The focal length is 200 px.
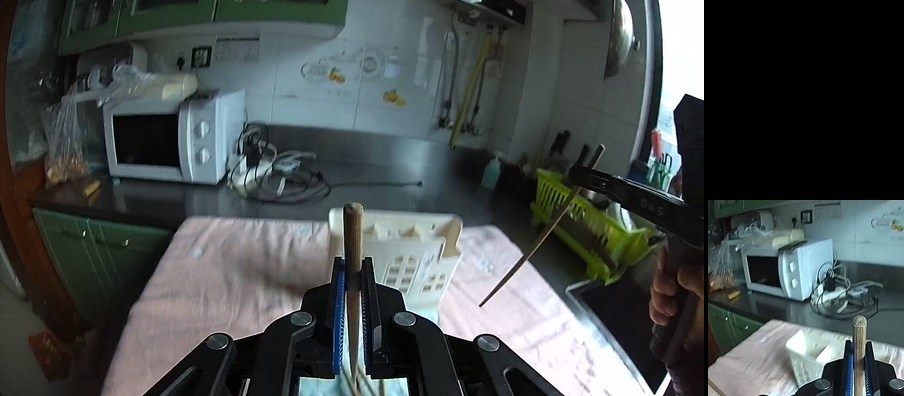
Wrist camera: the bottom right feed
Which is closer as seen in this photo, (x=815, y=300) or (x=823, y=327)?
(x=823, y=327)

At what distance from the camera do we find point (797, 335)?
40.3 cm

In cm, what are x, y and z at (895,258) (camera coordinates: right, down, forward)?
(46.1, -21.1, 92.9)

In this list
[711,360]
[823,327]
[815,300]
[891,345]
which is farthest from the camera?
[711,360]

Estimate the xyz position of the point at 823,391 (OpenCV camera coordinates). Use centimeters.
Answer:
(0.6, 3.7, 7.2)

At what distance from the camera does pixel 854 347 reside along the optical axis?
0.101m

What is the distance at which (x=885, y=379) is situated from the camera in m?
0.076

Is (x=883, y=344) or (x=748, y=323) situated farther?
(x=748, y=323)

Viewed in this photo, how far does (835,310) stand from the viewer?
813mm

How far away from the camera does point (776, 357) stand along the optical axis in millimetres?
559

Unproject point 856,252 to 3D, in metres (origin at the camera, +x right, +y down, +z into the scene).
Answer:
(0.275, -0.257, 1.048)

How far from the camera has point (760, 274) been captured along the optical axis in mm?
1033

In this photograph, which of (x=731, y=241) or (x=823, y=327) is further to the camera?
(x=731, y=241)

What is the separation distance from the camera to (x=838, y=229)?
41.55 inches

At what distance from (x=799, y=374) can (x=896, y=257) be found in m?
0.814

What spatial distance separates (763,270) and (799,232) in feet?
1.022

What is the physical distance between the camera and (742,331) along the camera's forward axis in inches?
39.40

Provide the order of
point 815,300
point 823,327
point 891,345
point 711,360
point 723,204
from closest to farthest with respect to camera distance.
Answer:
point 891,345 < point 823,327 < point 815,300 < point 723,204 < point 711,360

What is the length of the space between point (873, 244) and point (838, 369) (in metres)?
1.000

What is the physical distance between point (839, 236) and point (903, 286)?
45.4cm

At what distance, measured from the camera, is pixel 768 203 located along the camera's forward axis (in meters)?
0.880

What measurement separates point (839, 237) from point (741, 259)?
26.87 inches

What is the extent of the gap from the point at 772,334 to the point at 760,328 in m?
0.070
